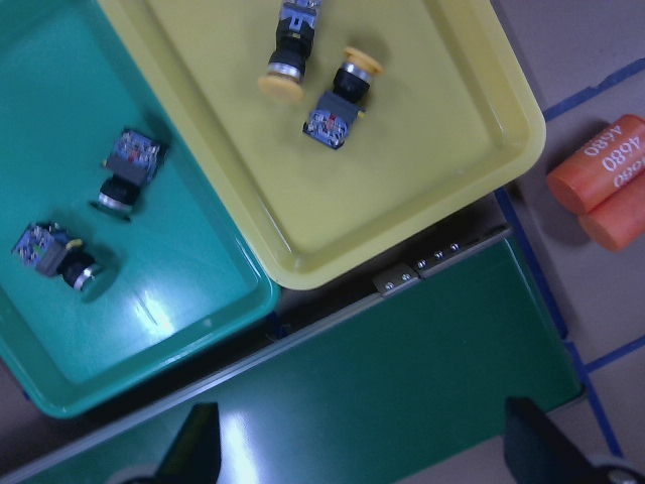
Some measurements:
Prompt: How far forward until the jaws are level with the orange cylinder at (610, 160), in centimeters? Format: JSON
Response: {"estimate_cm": 24.4}

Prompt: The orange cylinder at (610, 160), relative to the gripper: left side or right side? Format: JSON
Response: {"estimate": "right"}

